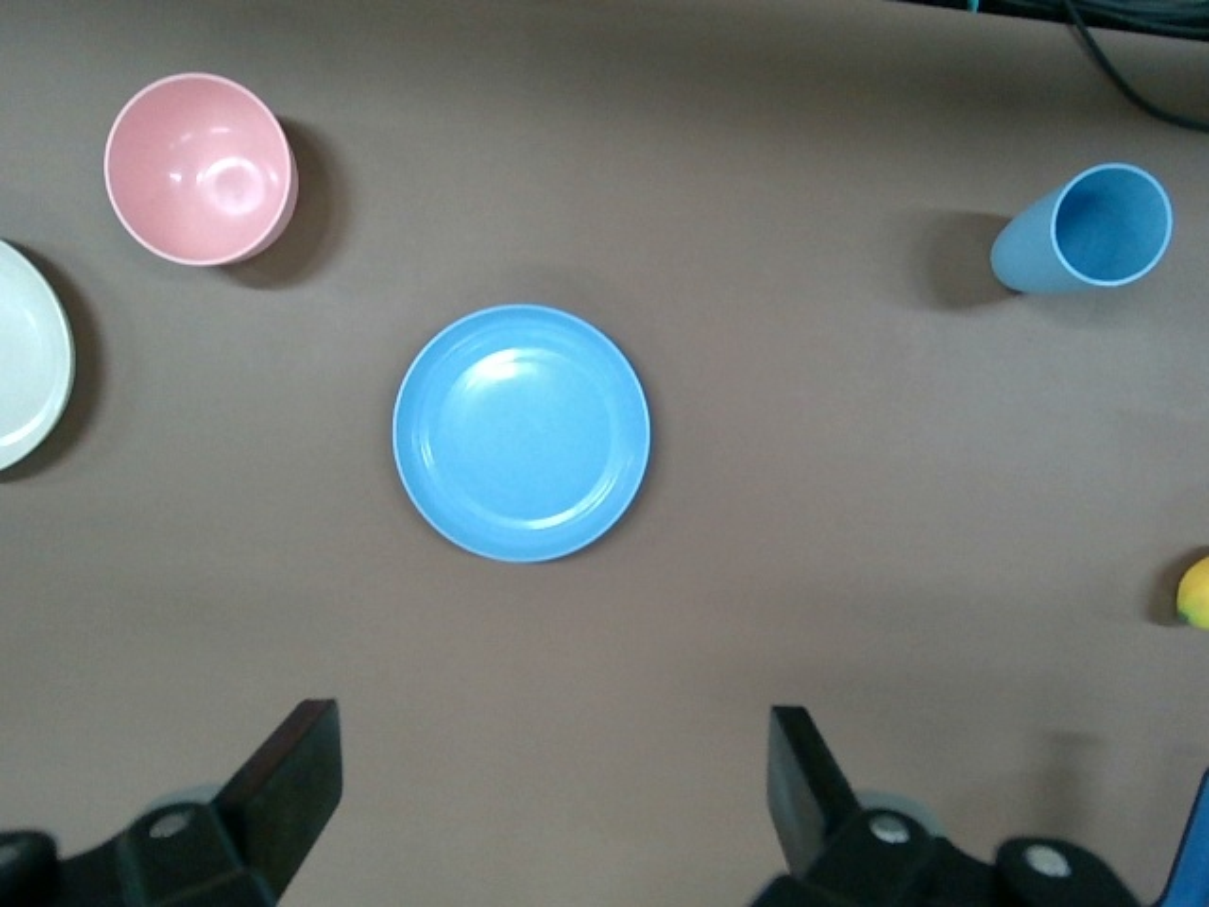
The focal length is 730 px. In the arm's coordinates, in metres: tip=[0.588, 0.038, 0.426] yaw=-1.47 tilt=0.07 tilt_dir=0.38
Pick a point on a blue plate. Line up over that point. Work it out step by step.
Blue plate: pixel (522, 433)
Where the gripper would land: (601, 508)
Offset right in the picture ≈ -0.062 m
Offset up in the picture ≈ 0.060 m
Picture right, in the arm's axes = (cos(yaw), sin(yaw)) = (cos(-1.47), sin(-1.47)) = (0.101, -0.995)
Picture up, in the arm's axes = (-sin(yaw), cos(yaw)) = (0.995, 0.101)
Move = offset right · picture right + offset up · picture up = -0.062 · (0.101, -0.995) + 0.060 · (0.995, 0.101) = (0.053, 0.068) m
Goal = tip + move = (0.588, 0.038) + (0.053, 0.068) = (0.641, 0.106) m
Length of the move = √(0.053² + 0.068²) = 0.086 m
Lined up before moving (within 0.02 m)? 0.086 ≥ 0.02, so no
